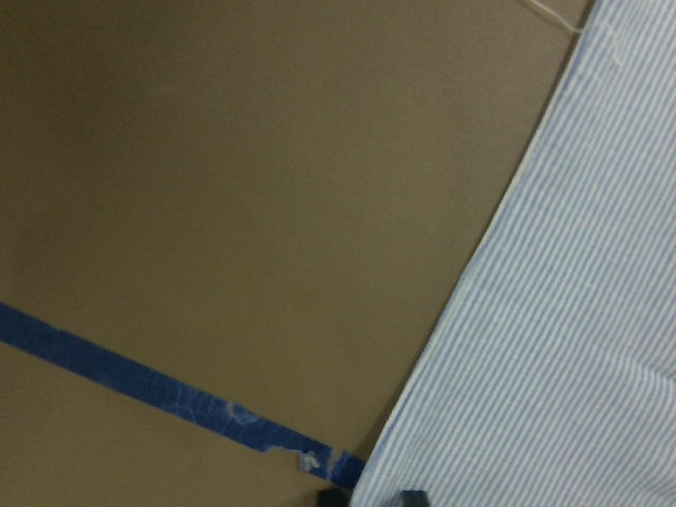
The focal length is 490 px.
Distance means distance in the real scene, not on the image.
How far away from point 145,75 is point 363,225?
0.073 m

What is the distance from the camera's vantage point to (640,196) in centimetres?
15.3

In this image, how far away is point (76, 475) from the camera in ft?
0.459

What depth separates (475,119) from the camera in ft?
0.479

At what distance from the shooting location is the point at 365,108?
14.2 centimetres

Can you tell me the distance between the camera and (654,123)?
0.151m

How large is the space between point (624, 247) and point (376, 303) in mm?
81

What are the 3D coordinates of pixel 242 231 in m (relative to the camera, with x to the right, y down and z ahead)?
(-0.027, -0.007, 0.140)

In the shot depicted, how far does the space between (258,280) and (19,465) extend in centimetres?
8.5

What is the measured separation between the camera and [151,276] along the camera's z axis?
0.138m

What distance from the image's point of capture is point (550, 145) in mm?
149

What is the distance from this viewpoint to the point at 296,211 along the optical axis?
0.142 metres

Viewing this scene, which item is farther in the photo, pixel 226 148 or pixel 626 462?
pixel 626 462

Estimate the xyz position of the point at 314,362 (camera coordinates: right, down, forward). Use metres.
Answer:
(-0.007, 0.032, 0.146)

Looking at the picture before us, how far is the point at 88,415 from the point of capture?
13.9cm

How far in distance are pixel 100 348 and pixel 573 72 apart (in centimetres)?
16.0

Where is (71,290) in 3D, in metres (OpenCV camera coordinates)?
(-0.074, 0.010, 0.136)

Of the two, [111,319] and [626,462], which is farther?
[626,462]

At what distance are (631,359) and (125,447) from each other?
0.158 m

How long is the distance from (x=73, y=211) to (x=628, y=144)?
164 millimetres
